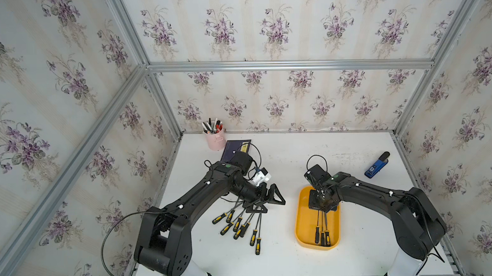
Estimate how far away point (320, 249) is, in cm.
83.4
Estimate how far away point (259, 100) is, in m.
1.127
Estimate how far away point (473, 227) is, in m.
0.784
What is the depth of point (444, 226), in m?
0.498
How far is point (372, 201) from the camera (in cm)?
55.7
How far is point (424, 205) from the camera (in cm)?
49.8
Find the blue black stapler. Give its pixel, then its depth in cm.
(382, 160), 105.0 cm
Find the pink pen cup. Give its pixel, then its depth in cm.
(214, 132), 105.5 cm
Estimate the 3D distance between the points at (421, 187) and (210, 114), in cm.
108.0
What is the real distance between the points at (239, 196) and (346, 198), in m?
0.323
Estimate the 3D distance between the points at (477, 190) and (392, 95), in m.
0.536
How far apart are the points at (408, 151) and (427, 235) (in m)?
0.828
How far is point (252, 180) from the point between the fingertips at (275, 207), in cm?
12.5
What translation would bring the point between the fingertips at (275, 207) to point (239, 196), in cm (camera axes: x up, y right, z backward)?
5.0, -11.1, 7.2
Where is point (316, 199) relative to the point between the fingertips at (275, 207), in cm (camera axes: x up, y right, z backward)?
2.3, 14.3, -2.3
